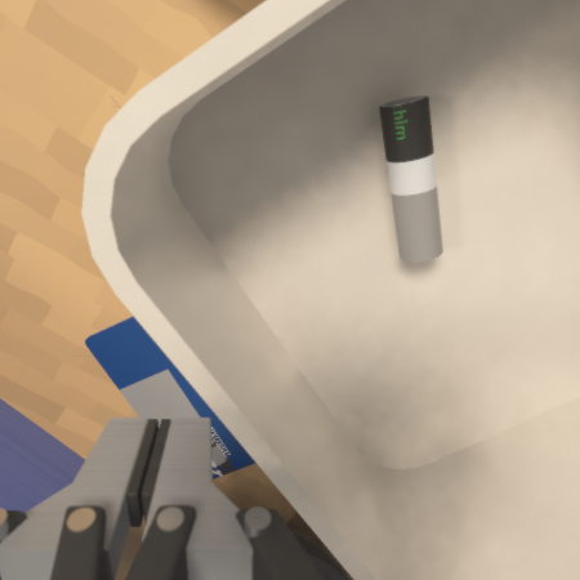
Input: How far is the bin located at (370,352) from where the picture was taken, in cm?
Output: 18 cm
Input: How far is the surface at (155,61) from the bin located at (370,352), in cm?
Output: 13 cm
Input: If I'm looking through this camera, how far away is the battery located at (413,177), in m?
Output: 0.14 m
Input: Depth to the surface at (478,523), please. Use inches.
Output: 7 in
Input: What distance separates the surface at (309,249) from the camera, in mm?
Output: 164 mm
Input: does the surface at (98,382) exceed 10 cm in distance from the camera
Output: yes
